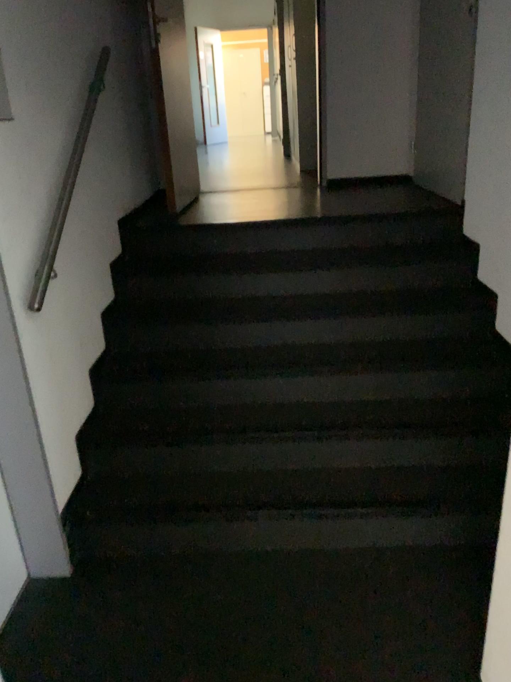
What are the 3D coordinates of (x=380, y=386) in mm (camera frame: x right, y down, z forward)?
(561, 234, 2537)

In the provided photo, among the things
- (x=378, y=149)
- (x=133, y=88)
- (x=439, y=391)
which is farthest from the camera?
(x=378, y=149)

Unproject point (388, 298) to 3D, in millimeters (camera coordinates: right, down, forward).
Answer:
(659, -172, 2803)

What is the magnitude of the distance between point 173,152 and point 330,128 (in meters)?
1.16

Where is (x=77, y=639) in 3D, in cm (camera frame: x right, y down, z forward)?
(-57, 99, 185)

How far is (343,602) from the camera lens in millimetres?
1934

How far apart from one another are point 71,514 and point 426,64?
3141mm

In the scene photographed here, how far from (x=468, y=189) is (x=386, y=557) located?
5.78ft

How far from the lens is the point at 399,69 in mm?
3918

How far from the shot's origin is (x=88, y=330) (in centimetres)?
254

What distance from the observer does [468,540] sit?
210 cm

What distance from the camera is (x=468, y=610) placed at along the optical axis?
1855 millimetres

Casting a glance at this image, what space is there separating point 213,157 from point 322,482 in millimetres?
2853

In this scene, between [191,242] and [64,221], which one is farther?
[191,242]

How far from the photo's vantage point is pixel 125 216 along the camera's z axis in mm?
3297

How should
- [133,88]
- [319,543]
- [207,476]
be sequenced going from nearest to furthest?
[319,543] < [207,476] < [133,88]

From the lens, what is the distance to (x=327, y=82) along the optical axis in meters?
3.93

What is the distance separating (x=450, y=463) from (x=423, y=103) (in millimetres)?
2307

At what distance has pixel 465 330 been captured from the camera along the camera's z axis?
266 cm

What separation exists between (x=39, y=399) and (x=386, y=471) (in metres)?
1.34

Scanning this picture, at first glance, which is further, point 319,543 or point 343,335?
point 343,335

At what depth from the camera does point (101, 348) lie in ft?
8.94

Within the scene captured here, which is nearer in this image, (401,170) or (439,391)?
(439,391)
